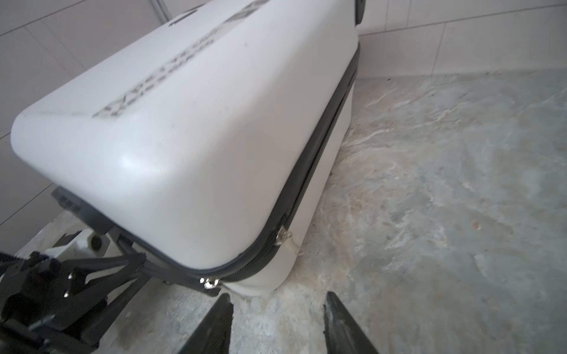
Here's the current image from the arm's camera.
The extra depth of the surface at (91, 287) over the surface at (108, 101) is 3 in.
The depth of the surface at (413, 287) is 8 in.
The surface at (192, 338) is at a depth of 3 in.
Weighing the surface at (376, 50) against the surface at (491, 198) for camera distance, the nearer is the surface at (491, 198).
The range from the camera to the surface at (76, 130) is 4 in.
